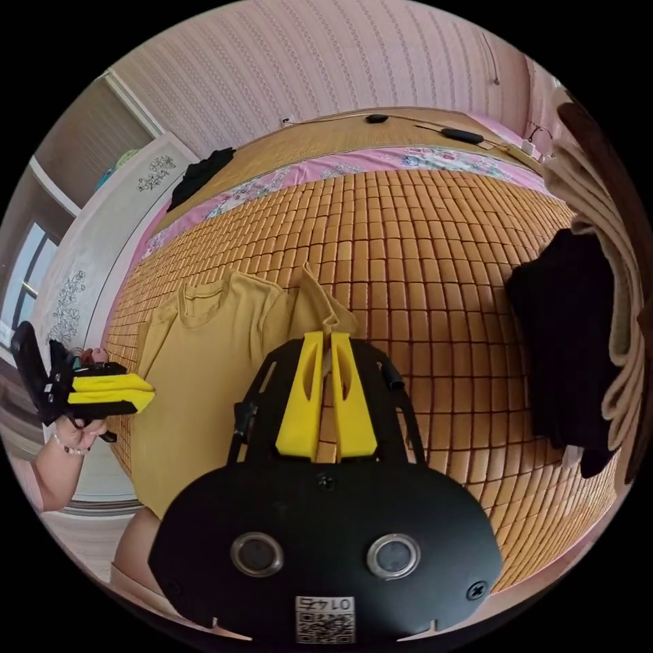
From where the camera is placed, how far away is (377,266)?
23.4 cm

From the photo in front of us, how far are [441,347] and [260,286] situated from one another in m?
0.256

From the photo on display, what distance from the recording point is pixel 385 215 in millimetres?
262

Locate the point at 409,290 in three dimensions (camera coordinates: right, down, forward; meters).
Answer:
(0.098, -0.051, 0.212)

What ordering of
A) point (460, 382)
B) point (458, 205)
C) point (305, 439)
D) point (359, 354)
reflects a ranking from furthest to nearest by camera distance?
point (458, 205) > point (460, 382) > point (359, 354) > point (305, 439)

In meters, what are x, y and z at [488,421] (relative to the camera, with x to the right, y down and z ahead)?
(0.166, 0.091, 0.142)

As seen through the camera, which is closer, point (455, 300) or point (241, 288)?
point (455, 300)

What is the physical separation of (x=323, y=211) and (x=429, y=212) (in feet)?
0.601

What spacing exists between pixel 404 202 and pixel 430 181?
0.344 ft

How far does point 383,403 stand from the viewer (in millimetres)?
72

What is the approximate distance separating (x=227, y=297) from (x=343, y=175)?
0.358m

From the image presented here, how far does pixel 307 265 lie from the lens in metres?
0.262

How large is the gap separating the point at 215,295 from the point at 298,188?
0.990ft

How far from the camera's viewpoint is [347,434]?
0.202ft

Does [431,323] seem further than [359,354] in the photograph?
Yes

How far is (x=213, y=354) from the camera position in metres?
0.264

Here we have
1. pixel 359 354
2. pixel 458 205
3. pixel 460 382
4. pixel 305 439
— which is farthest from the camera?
pixel 458 205

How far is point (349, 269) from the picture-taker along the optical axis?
24.4cm

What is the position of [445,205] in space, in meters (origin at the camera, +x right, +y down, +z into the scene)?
(0.200, -0.216, 0.244)

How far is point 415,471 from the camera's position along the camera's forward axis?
0.147ft

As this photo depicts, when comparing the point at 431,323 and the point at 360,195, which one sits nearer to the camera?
the point at 431,323

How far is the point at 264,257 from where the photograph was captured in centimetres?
30.0

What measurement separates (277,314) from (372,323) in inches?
4.95
